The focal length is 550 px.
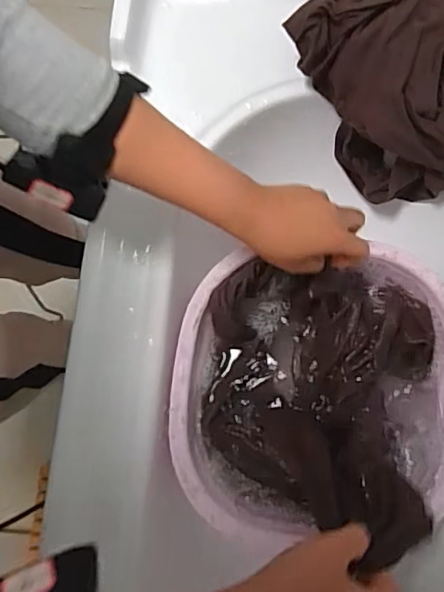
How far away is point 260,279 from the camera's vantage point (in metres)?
0.502

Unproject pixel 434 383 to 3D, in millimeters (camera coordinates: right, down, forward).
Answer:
(206, 78, 529)

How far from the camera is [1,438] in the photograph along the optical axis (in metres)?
1.380

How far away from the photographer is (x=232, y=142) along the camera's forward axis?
51.9 centimetres

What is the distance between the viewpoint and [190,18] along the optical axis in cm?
49.5

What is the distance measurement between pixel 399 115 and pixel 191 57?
0.677 ft

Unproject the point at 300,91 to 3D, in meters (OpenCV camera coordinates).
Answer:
(0.077, -0.202, 0.500)

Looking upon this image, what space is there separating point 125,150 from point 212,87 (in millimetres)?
186

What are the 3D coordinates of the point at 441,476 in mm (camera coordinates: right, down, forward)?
(198, 154, 506)

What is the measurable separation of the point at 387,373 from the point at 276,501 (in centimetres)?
15.1

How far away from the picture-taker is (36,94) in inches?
12.68

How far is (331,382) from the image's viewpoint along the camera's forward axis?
20.44 inches

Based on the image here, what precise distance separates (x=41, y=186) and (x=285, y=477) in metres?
0.322

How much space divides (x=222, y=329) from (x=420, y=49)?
31.0 centimetres

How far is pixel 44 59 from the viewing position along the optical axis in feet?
1.031

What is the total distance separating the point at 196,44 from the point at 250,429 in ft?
1.188

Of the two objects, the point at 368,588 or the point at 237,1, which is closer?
the point at 368,588

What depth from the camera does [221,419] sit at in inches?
20.74

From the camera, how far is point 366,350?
510 millimetres

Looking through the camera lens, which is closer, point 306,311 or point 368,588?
point 368,588
